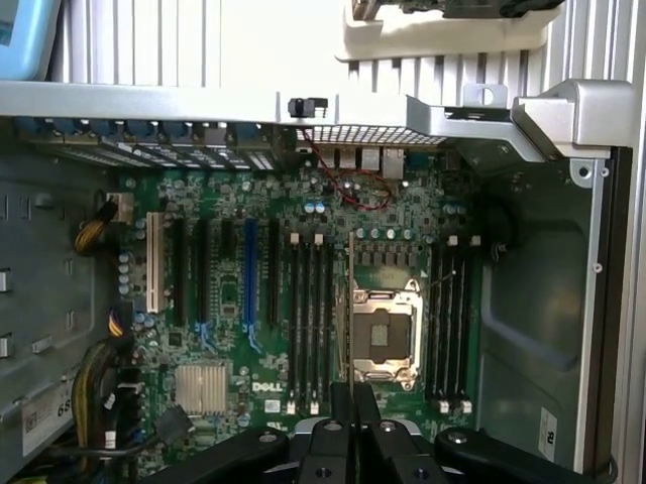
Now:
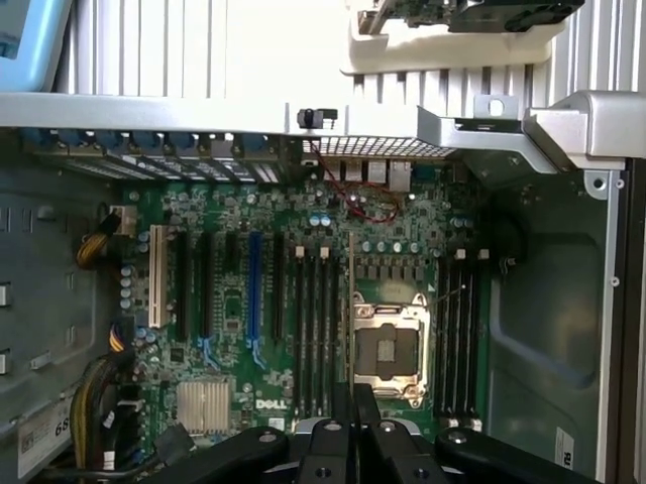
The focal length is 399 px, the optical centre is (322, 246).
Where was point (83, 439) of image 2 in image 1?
[84, 419]
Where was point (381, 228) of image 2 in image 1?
[374, 215]
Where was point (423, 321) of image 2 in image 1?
[416, 306]
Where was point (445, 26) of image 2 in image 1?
[440, 12]
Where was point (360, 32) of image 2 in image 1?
[355, 18]
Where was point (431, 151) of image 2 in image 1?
[423, 139]
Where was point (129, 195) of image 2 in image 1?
[126, 182]
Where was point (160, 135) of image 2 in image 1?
[155, 124]
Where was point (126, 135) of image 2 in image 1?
[121, 123]
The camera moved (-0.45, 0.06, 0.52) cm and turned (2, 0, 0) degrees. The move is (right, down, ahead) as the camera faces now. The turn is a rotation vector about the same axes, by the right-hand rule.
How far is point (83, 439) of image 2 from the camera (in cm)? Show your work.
Same point in image 1: (84, 419)
Lens distortion: small
Corrected for the turn = (84, 419) rotated by (-2, 0, 0) degrees = (80, 436)
Shift in x = 80 − 83 = -3 px, too small to triangulate
Depth by eye ≈ 26.6 cm
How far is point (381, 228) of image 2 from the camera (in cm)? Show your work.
Same point in image 1: (374, 215)
Lens distortion: small
Corrected for the turn = (374, 215) rotated by (-2, 0, 0) degrees = (374, 229)
Shift in x = 374 − 381 = -7 px, too small to triangulate
Depth by eye ≈ 35.0 cm
